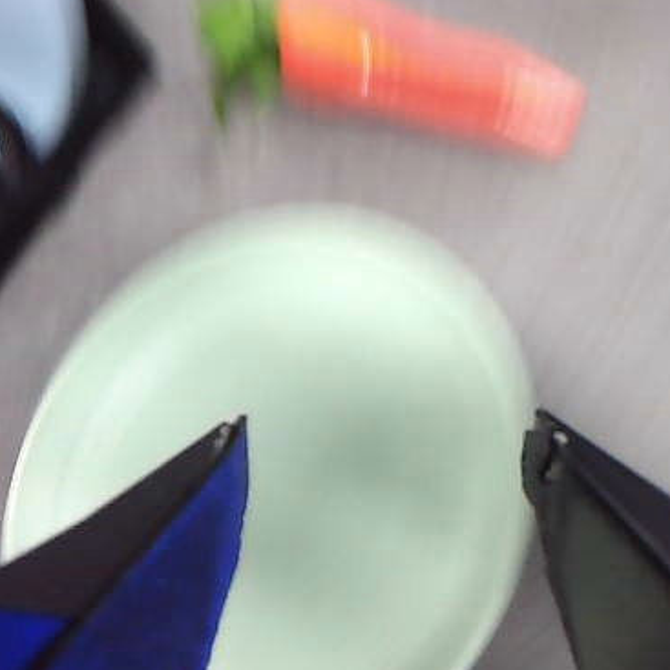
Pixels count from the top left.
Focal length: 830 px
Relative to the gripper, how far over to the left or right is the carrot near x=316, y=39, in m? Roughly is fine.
Left: 0.03 meters.

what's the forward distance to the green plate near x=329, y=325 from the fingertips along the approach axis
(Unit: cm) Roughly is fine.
Approx. 21 centimeters.

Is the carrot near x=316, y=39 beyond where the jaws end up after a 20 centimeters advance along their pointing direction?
Yes.

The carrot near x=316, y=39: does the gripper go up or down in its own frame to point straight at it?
Up.

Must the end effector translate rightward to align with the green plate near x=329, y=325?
No.

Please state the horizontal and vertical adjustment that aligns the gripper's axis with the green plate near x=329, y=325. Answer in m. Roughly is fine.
Left: 0.03 meters; down: 0.07 meters.

